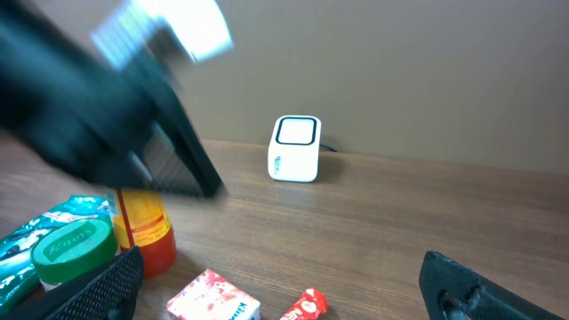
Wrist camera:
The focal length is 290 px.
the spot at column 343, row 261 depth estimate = 35 cm
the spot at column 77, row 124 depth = 13 cm
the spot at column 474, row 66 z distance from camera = 50 cm
